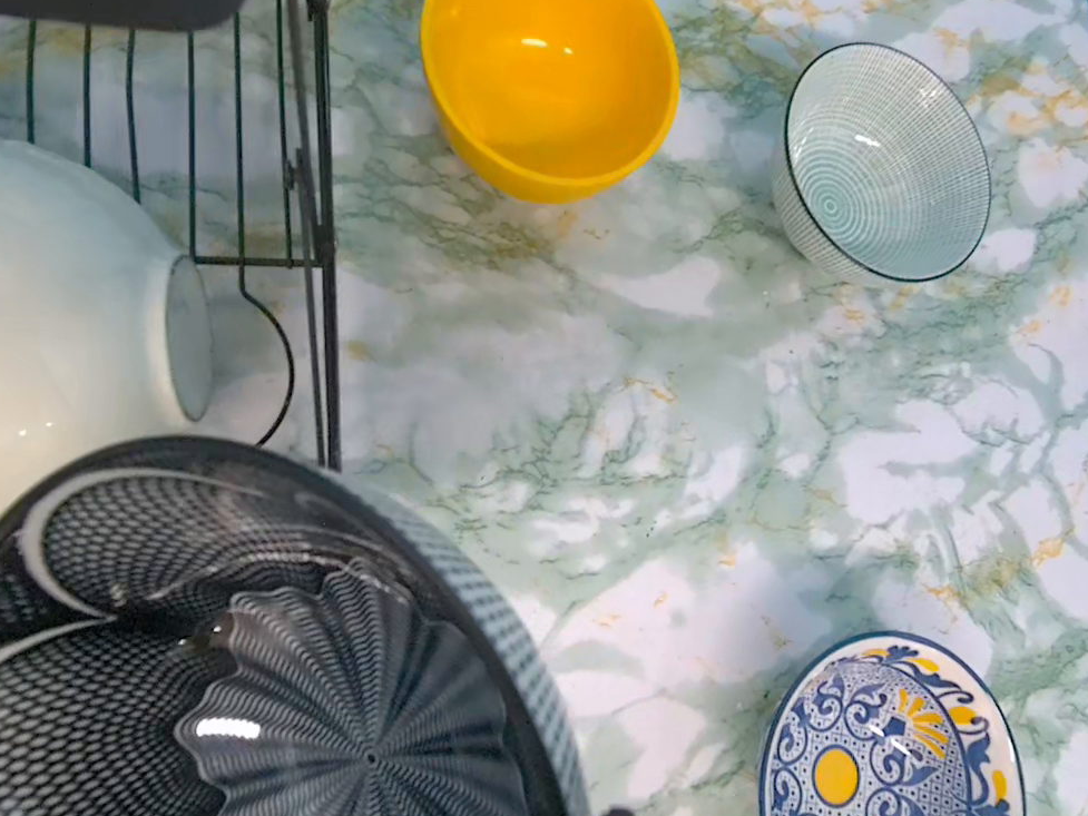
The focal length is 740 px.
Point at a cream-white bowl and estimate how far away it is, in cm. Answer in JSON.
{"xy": [17, 302], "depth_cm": 19.3}
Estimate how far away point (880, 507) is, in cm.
38.9
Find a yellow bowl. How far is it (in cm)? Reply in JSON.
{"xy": [551, 66], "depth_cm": 36.1}
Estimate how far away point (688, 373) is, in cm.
37.4
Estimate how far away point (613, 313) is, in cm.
36.9
